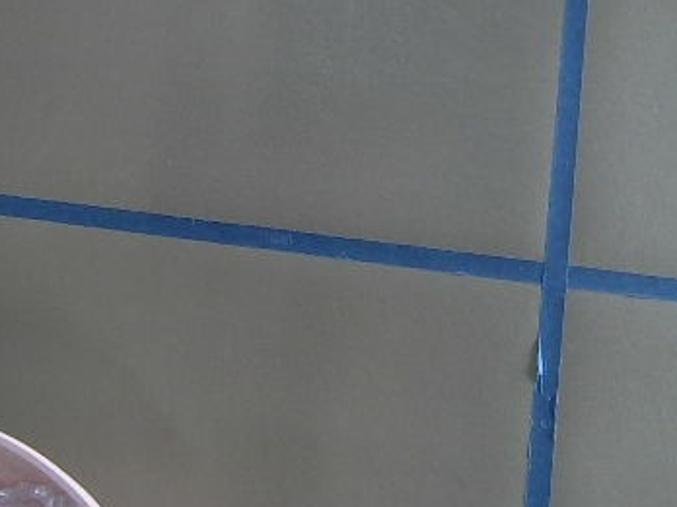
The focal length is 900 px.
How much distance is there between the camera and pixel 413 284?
15.83 inches

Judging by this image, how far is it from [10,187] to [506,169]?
227 millimetres

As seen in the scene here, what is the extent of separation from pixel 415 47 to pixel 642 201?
12.3 cm

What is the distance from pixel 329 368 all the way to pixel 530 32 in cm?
18.1

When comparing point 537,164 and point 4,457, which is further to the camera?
point 537,164

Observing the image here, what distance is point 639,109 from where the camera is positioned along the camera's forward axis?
1.371 ft

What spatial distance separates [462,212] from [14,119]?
0.21 meters

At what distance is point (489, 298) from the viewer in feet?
1.32

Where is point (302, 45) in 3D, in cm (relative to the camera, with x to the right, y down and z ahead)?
(-1.7, -9.8, 41.9)

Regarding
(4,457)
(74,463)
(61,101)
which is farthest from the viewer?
(61,101)

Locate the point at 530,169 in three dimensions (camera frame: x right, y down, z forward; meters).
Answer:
(0.086, -0.038, 0.412)

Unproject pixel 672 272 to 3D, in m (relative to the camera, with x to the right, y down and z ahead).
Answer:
(0.144, 0.008, 0.406)

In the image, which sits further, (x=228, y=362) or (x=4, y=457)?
(x=228, y=362)

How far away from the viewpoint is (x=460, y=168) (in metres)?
0.41

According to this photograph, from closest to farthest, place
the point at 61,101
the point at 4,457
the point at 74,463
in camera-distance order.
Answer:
the point at 4,457 < the point at 74,463 < the point at 61,101

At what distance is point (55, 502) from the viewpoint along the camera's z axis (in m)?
0.35

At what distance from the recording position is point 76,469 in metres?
0.39

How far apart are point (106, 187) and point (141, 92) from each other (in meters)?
0.05

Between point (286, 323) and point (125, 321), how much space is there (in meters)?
0.07

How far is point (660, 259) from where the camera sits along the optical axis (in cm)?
40.7

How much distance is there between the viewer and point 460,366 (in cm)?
39.7

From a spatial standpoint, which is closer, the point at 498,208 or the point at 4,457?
the point at 4,457

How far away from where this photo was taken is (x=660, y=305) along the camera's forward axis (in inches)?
15.88
